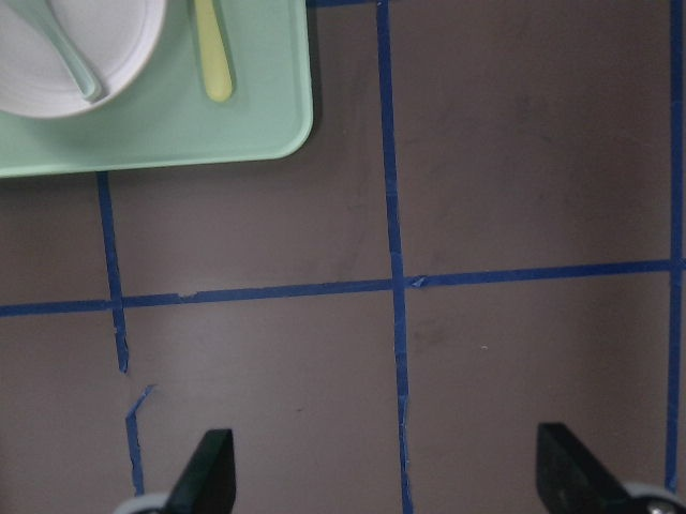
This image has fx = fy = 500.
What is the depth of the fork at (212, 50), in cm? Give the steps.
Actual span ≈ 2.1 cm
Opposite edges: (200, 52), (225, 48)
Span in the image = √((225 - 200)² + (52 - 48)²) = 25 px
Distance = focal length · actual span / span in the image = 500 · 2.1 / 25 = 42.0 cm
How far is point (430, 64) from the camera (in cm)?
40.2
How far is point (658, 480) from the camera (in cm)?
44.4
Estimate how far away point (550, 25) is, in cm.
39.7
